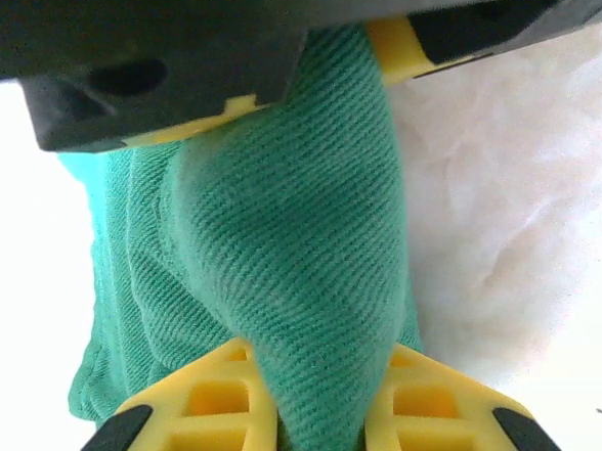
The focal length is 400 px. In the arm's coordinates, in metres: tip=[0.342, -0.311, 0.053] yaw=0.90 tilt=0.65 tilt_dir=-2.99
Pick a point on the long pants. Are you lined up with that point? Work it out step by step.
Long pants: pixel (297, 236)
Spot straight below the gripper: (389, 309)
Error right in the image: about 0.014 m, ignoring height (the point only appears left of the landing spot because of the viewpoint)
Error up in the image: about 0.031 m
Image right, in the arm's axes = (cos(yaw), sin(yaw)) = (cos(0.90), sin(0.90)) = (0.622, 0.783)
Image up, in the arm's axes = (-sin(yaw), cos(yaw)) = (-0.783, 0.622)
Move = error right * image right + error up * image up = 0.014 * (0.622, 0.783) + 0.031 * (-0.783, 0.622) = (-0.016, 0.030) m
Goal = tip + move = (0.342, -0.311) + (-0.016, 0.030) = (0.326, -0.281) m
Distance to move = sqrt((-0.016)^2 + 0.030^2) = 0.034 m
Lined up (within 0.02 m)? 0.034 >= 0.02, so no
